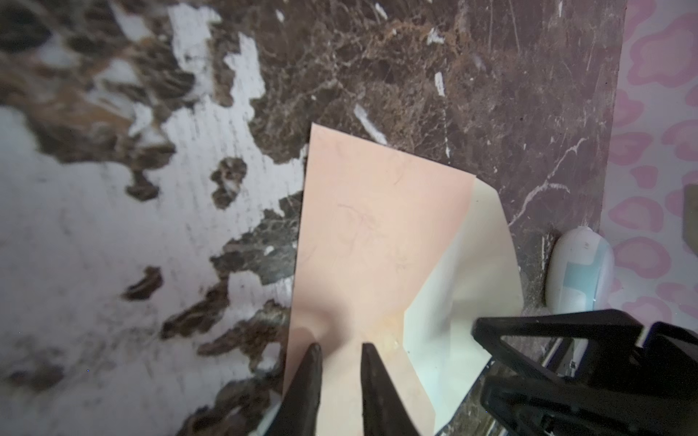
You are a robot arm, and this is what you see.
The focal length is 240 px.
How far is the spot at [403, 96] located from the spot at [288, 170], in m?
0.065 m

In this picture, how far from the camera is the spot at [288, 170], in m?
0.083 m

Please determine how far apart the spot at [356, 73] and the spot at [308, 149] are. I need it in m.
0.036 m

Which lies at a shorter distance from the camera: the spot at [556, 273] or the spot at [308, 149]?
the spot at [308, 149]

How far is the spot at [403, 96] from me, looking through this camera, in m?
0.110 m

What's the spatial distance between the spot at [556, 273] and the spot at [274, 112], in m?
0.321 m

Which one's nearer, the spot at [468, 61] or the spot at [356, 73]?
the spot at [356, 73]

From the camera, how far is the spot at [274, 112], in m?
0.078 m

